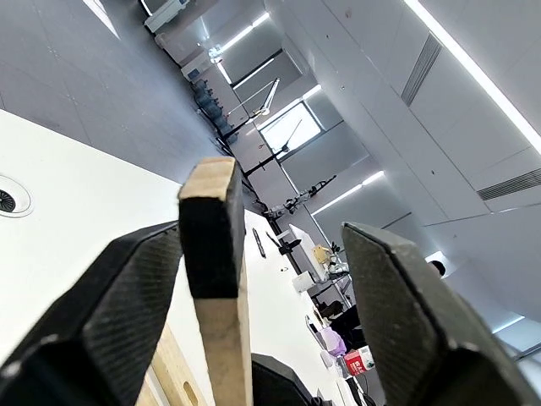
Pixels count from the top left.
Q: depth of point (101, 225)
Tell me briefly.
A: That's 378 mm.
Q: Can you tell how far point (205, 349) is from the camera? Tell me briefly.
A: It's 83 mm away.
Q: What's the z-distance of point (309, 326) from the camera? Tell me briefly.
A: 1104 mm from the camera.
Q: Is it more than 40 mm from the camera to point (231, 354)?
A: yes
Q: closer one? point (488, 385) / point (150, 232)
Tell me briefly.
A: Closer: point (488, 385)
